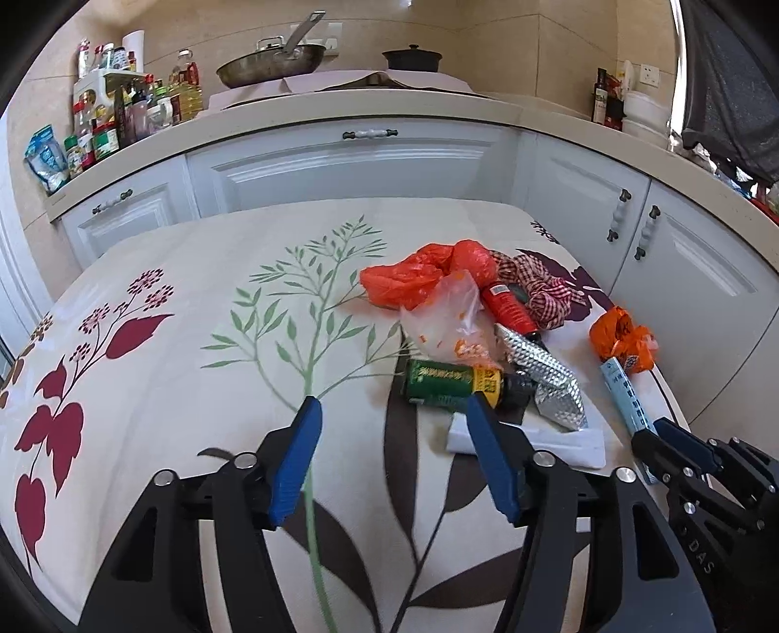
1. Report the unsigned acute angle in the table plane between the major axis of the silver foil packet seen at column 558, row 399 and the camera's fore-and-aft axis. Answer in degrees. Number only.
38
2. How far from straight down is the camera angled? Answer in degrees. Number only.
49
